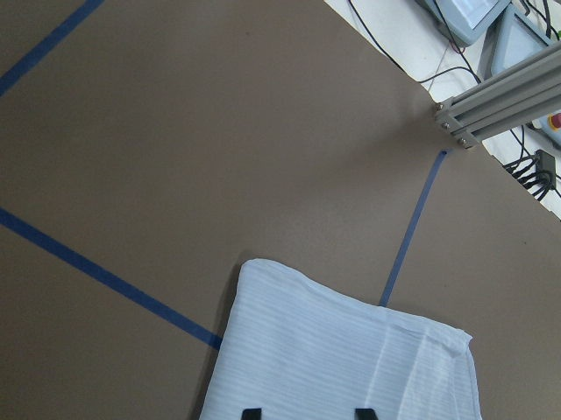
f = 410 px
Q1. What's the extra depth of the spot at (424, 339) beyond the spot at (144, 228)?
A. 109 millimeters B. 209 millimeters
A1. A

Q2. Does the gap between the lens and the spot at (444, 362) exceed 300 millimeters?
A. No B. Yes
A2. B

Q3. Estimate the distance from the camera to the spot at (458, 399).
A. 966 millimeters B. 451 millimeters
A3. B

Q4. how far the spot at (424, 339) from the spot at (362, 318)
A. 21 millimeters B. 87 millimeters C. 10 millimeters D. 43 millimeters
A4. B

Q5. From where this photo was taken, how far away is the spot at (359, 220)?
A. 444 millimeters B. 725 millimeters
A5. A

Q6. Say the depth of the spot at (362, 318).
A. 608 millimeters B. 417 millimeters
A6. B

